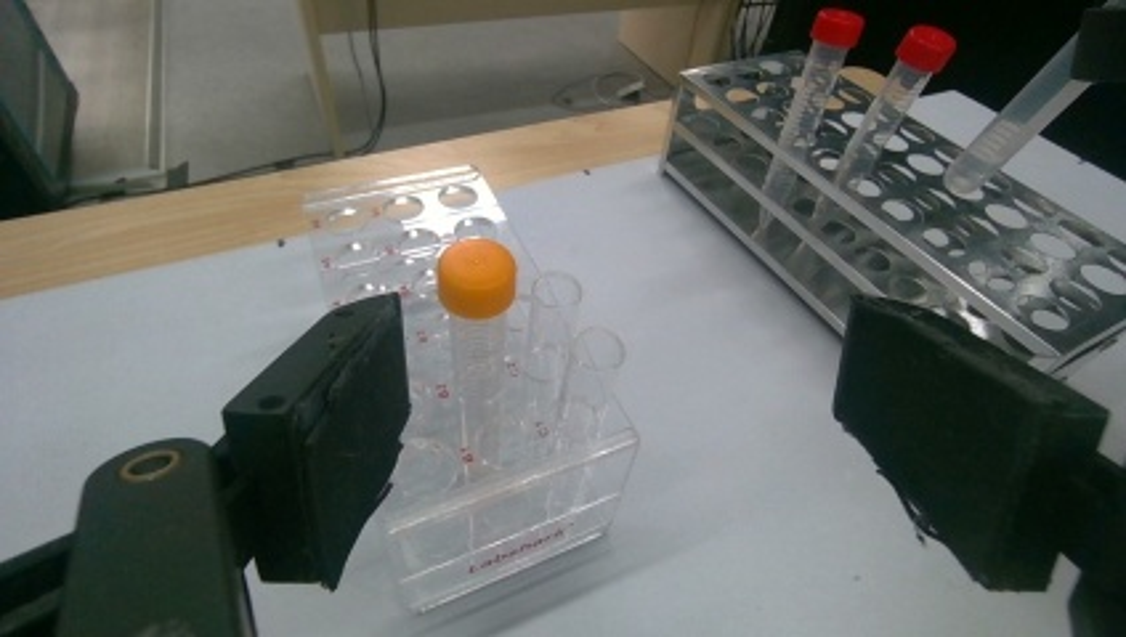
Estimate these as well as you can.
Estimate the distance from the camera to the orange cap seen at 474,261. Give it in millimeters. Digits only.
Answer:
151
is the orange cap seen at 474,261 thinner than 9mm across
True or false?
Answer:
False.
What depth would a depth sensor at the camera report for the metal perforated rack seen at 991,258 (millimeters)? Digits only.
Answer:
249
